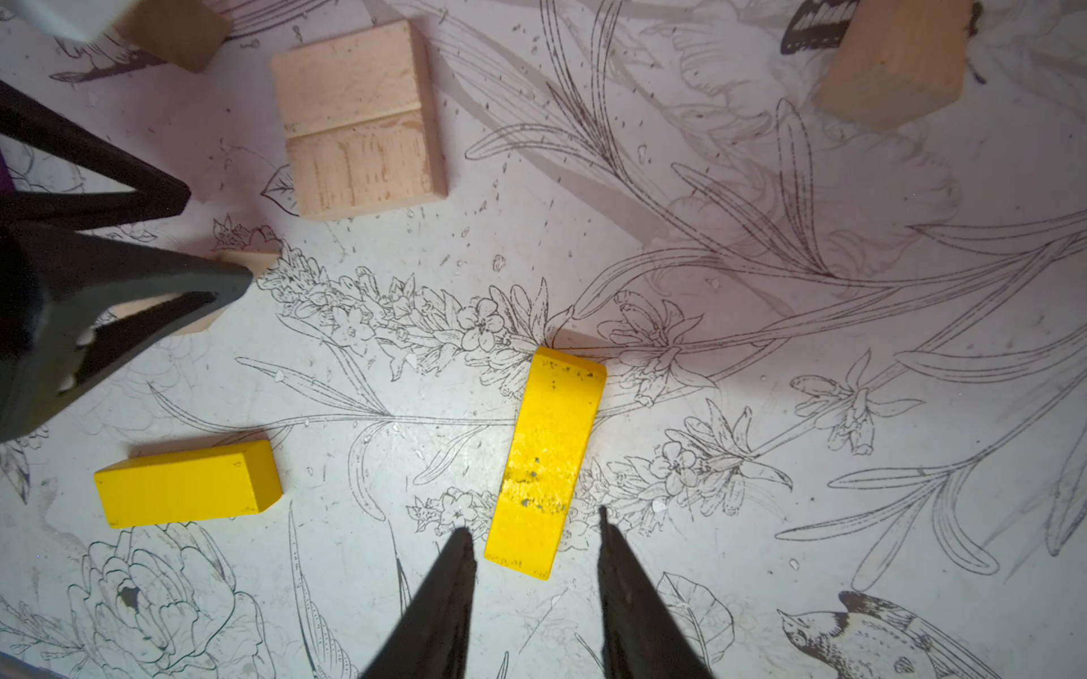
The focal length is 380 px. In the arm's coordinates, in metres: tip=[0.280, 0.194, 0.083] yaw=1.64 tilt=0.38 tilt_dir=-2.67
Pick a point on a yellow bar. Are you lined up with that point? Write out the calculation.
Yellow bar: at (546, 458)
Where the gripper would land: (561, 448)
Error right in the picture: about -0.005 m
Error up in the picture: about -0.005 m
Picture right, in the arm's axes = (cos(yaw), sin(yaw)) = (cos(1.64), sin(1.64)) = (-0.069, 0.998)
Picture up, in the arm's axes = (-sin(yaw), cos(yaw)) = (-0.998, -0.069)
Move = error right * picture right + error up * picture up = -0.005 * (-0.069, 0.998) + (-0.005) * (-0.998, -0.069) = (0.005, -0.005) m
New position = tip + move = (0.280, 0.194) + (0.005, -0.005) = (0.285, 0.189) m
Distance to move = sqrt(0.005^2 + (-0.005)^2) = 0.007 m
Lined up (within 0.02 m)? 0.007 < 0.02, so yes
